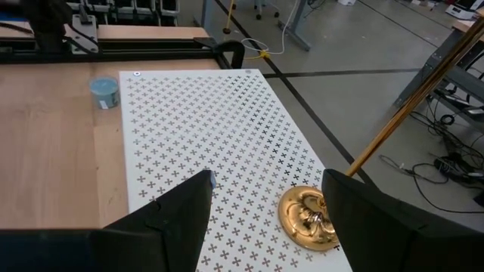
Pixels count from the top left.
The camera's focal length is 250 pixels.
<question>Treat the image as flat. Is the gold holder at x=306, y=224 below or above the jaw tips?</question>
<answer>below</answer>
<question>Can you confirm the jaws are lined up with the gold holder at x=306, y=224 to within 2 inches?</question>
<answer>no</answer>
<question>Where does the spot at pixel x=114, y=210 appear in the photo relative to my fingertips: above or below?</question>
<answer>below</answer>
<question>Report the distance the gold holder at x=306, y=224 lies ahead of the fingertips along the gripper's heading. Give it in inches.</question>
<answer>3</answer>
